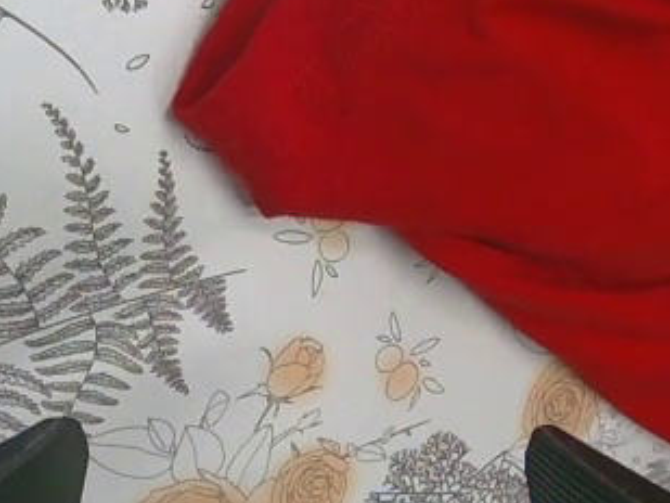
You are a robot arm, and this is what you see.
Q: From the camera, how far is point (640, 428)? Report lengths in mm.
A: 330
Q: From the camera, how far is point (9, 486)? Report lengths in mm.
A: 111
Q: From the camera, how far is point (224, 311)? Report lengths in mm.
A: 214
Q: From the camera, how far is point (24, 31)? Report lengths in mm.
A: 174
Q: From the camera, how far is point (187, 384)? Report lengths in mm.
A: 213
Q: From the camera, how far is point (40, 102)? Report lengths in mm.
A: 179
